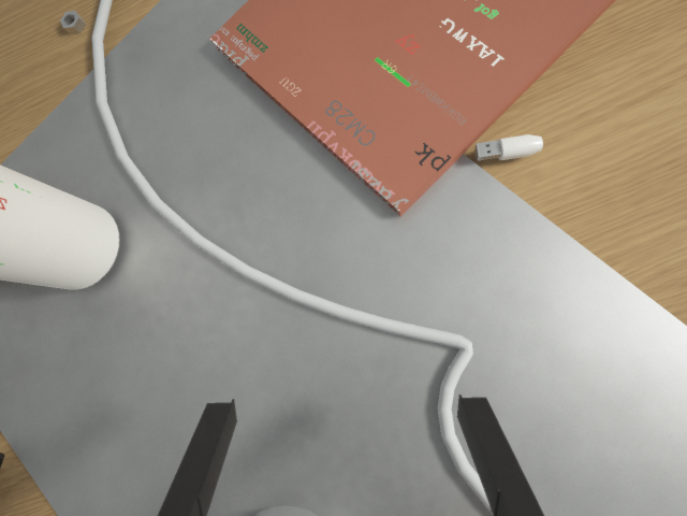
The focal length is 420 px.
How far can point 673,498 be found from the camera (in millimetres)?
187

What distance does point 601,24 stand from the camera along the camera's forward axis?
0.235 metres

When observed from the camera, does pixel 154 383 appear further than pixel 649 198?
Yes

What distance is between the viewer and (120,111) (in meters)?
0.273

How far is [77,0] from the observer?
300 millimetres

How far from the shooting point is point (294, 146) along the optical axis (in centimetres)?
24.9

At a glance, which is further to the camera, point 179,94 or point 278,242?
point 179,94

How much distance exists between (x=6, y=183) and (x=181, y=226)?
81 millimetres

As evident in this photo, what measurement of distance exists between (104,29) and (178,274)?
0.181 metres

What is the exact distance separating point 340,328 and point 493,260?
8.7 centimetres

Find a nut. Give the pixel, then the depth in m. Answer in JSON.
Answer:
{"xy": [72, 23], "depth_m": 0.288}

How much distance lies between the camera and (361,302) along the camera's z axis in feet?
0.739

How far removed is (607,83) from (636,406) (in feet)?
0.550

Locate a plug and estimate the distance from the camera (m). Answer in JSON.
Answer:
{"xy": [509, 147], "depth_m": 0.217}

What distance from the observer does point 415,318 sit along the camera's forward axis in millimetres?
219

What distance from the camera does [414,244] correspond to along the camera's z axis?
22.7 cm

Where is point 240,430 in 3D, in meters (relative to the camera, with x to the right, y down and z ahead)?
(-0.054, 0.092, 0.223)

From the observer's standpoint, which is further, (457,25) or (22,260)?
(457,25)

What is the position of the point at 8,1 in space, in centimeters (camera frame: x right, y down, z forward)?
(-24.8, -18.9, 31.1)
